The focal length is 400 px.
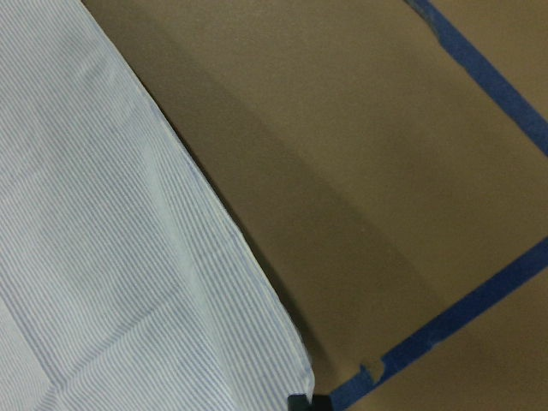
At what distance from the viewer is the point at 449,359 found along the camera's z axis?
18.0cm

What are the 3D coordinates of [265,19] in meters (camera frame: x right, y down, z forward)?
(-0.005, -0.097, 0.207)

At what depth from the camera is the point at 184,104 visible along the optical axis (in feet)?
0.710

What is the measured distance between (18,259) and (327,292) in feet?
0.603

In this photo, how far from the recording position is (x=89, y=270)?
226 millimetres

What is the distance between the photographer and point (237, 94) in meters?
0.209

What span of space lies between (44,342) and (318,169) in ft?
0.607

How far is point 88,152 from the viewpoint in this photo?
0.228m

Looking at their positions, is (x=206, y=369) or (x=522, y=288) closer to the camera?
(x=522, y=288)

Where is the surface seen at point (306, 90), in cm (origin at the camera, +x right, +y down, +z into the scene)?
(1.6, -5.8, 20.0)

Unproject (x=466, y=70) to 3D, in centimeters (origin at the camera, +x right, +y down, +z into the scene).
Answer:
(8.8, -6.2, 18.3)

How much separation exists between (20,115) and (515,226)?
0.277 meters

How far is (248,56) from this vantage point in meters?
0.209

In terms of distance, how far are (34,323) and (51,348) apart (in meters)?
0.019

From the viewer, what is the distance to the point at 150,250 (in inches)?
8.48

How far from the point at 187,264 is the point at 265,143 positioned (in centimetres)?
7.5

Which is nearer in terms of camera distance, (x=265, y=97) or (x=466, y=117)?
(x=466, y=117)

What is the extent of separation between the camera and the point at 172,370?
208 millimetres

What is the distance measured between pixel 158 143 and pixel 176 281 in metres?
0.076

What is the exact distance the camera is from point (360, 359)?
0.189 m

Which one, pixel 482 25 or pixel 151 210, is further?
pixel 151 210
